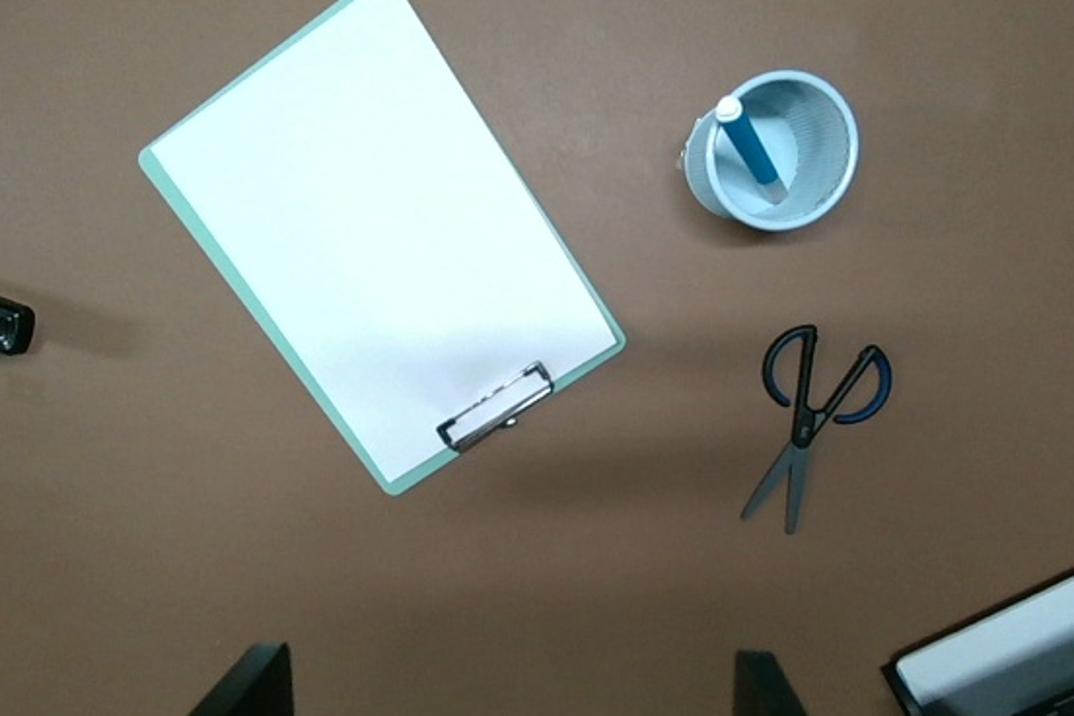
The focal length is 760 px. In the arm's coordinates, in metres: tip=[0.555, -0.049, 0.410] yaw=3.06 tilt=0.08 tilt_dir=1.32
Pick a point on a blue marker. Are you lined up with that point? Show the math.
Blue marker: pixel (730, 117)
Where the gripper would land: (555, 370)
Error right in the image ≈ 0.102 m
Error up in the image ≈ 0.160 m
Image right, in the arm's axes = (cos(yaw), sin(yaw)) = (cos(3.06), sin(3.06)) = (-0.997, 0.082)
Image up, in the arm's axes = (-sin(yaw), cos(yaw)) = (-0.082, -0.997)
Move = error right × image right + error up × image up = 0.102 × (-0.997, 0.082) + 0.160 × (-0.082, -0.997) = (-0.115, -0.151) m
New position = tip + move = (0.555, -0.049) + (-0.115, -0.151) = (0.440, -0.200) m
Length of the move = √((-0.115)² + (-0.151)²) = 0.190 m
Lined up (within 0.02 m)? 0.190 ≥ 0.02, so no
